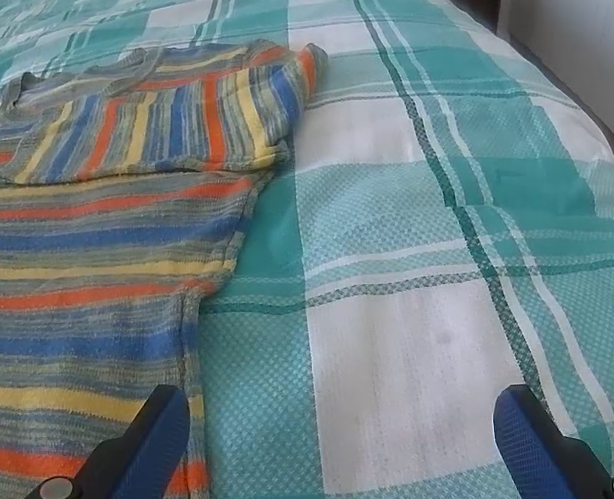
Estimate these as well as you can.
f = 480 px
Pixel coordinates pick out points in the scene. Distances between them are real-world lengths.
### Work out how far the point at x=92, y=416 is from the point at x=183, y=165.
15.7 cm

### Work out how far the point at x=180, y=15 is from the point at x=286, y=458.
53.0 cm

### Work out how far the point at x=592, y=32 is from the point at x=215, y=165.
134.9 cm

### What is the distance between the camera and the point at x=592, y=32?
The camera is 110.0 cm from the point at x=592, y=32.

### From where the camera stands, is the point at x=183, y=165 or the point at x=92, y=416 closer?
Looks like the point at x=92, y=416.

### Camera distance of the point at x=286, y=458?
It's 14.3 cm away.

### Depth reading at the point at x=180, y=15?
I'd say 51.1 cm.

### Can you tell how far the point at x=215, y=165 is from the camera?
26.3 cm.

